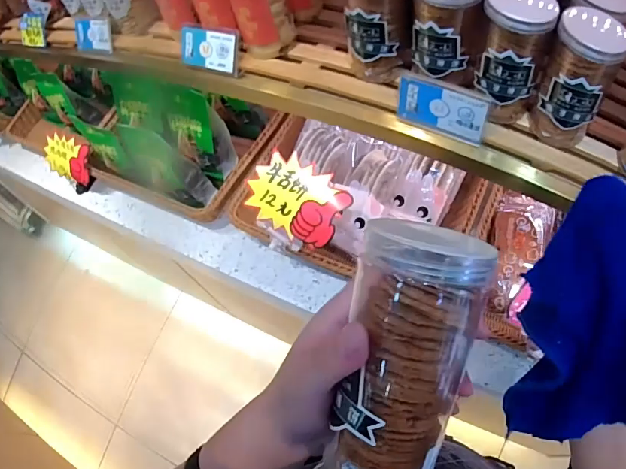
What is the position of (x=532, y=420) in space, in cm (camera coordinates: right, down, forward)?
(13.9, 11.8, 25.6)

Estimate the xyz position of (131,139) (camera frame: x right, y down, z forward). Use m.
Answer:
(-0.334, -0.180, 0.795)

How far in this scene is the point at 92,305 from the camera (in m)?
1.86

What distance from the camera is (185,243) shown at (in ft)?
2.96

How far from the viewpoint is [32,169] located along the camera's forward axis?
1141mm

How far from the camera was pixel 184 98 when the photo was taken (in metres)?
0.79

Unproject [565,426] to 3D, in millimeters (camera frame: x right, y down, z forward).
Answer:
(150, 113, 231)

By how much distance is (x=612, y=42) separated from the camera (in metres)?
0.31

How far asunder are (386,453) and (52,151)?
1025 millimetres

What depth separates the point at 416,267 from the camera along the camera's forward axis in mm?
204

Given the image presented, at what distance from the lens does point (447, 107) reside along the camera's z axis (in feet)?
1.43

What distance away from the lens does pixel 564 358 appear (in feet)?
0.72

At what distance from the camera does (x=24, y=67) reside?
3.426 ft
